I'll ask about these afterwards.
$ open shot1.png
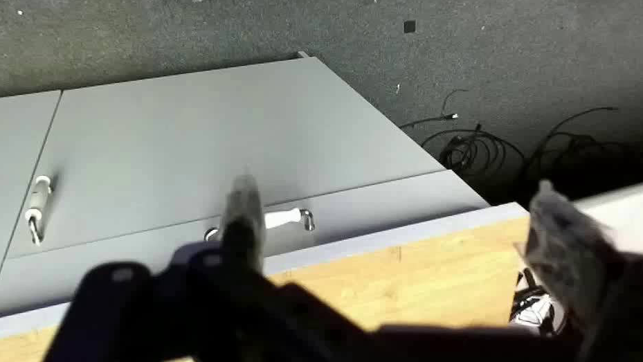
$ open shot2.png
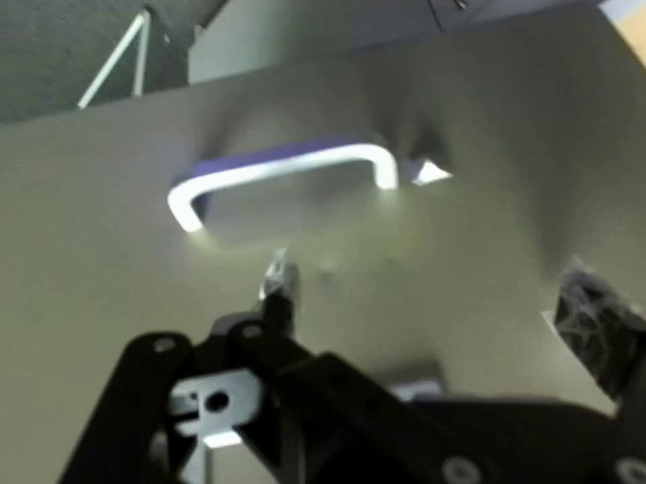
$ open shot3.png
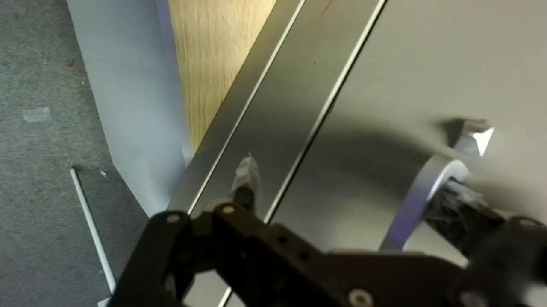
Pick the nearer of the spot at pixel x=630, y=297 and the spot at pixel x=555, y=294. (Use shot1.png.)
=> the spot at pixel x=630, y=297
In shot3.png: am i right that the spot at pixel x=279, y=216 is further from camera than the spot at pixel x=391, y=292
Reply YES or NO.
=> YES
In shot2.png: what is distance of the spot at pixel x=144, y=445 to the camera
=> 3.2 in
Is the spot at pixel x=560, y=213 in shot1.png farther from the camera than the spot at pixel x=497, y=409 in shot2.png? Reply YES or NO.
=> YES
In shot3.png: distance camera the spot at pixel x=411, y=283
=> 3.3 in
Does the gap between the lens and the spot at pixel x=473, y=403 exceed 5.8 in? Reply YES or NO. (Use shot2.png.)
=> NO
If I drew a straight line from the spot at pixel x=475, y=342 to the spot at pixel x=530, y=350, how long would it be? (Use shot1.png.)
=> 0.4 in
